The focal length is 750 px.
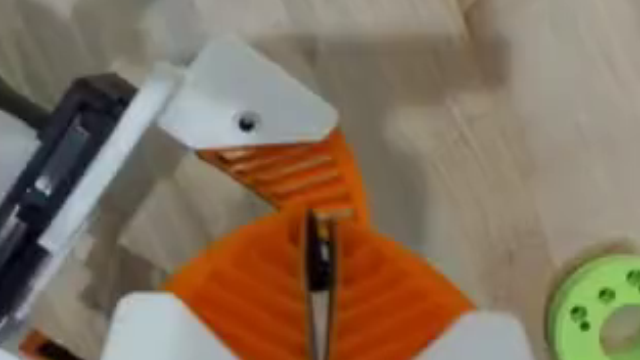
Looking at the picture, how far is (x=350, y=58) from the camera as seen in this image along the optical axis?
1.406 feet

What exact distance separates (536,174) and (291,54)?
0.161m

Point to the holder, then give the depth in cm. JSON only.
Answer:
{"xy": [585, 330], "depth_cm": 44.0}

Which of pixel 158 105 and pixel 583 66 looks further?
pixel 583 66

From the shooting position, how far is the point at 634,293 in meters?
0.436

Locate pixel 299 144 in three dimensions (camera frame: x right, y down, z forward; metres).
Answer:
(-0.007, -0.013, 0.265)

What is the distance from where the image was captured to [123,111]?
0.240 meters

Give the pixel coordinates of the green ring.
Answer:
(624, 324)

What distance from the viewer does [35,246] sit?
0.802 feet

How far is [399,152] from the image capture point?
438 mm

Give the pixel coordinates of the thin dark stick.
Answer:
[317, 266]

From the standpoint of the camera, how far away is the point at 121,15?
0.419m

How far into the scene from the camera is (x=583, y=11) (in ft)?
1.414

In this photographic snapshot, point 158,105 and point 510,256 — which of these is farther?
point 510,256

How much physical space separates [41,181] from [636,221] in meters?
0.353

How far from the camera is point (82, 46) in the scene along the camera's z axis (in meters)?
0.421

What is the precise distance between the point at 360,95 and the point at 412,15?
53 mm

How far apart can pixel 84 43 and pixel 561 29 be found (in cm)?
27.1

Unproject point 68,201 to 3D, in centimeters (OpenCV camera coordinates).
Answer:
(-8.1, 0.7, 23.9)
